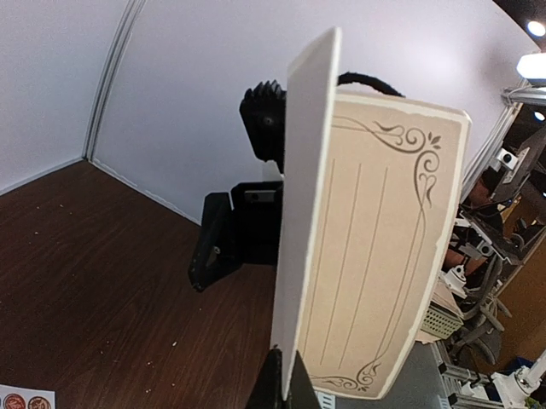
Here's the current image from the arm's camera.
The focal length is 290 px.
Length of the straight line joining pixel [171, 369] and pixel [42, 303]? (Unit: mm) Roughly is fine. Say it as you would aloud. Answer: two hundred thirty-eight millimetres
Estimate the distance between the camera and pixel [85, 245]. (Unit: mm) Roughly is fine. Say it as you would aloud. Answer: four hundred eighty-seven millimetres
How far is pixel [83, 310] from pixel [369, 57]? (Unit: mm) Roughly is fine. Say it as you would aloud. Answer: seven hundred eighty-two millimetres
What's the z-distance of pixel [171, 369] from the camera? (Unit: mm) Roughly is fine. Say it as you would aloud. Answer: three hundred eighty-two millimetres
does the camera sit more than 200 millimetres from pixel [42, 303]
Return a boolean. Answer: true
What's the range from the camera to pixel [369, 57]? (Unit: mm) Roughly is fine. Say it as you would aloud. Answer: five hundred ninety-two millimetres
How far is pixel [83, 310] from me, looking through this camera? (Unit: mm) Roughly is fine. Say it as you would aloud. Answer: three hundred seventy-seven millimetres
